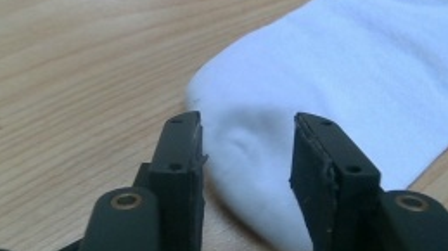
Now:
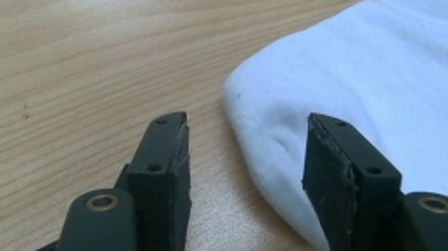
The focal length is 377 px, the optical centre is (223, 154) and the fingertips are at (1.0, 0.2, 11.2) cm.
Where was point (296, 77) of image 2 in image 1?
[258, 75]
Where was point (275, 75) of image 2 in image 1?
[237, 75]
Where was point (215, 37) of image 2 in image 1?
[180, 36]
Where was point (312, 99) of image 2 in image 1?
[272, 98]
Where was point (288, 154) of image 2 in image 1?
[245, 155]
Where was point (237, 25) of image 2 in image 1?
[203, 22]
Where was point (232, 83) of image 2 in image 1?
[195, 85]
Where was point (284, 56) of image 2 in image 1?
[248, 53]
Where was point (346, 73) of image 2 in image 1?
[310, 67]
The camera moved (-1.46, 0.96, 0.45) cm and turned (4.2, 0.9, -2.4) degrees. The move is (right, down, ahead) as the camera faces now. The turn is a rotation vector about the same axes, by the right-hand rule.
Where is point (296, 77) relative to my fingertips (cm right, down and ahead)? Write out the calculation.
Same point in image 1: (258, 75)
Lens distortion: small
Corrected for the turn = (258, 75) rotated by (-4.2, -0.9, 2.4) degrees = (254, 105)
Disparity in x = 254 - 296 = -42 px
Pixels from centre = 254 - 223 = 31 px
Depth = (focal length · move right - pixels from centre · move ahead) / disparity = (377 · (-1.46) - 31 · 0.45) / (-42) = (-550.42 - 13.95) / (-42) = -564.37 / (-42) = 13.4 cm
Right of the camera = (x - centre x) · depth / focal length = (296 - 223) · 13.4 / 377 = 2.6 cm
Down from the camera = (y - centre y) · depth / focal length = (77 - 154) · 13.4 / 377 = -2.7 cm
Offset = (right, down, depth) - fingertips = (2.6, -2.7, 13.4) - (1.0, 0.2, 11.2) = (1.6, -2.9, 2.2) cm
If I closed now, would that point be between the fingertips? no
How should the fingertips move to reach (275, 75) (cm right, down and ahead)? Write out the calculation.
Same point in image 1: (237, 75)
Lens distortion: small
Corrected for the turn = (237, 75) rotated by (-4.2, -0.9, 2.4) degrees = (234, 104)
Disparity in x = 234 - 275 = -41 px
Pixels from centre = 234 - 223 = 11 px
Depth = (focal length · move right - pixels from centre · move ahead) / disparity = (377 · (-1.46) - 11 · 0.45) / (-41) = (-550.42 - 4.95) / (-41) = -555.37 / (-41) = 13.5 cm
Right of the camera = (x - centre x) · depth / focal length = (275 - 223) · 13.5 / 377 = 1.9 cm
Down from the camera = (y - centre y) · depth / focal length = (75 - 154) · 13.5 / 377 = -2.8 cm
Offset = (right, down, depth) - fingertips = (1.9, -2.8, 13.5) - (1.0, 0.2, 11.2) = (0.9, -3.0, 2.3) cm
If I closed now, would that point be between the fingertips? no
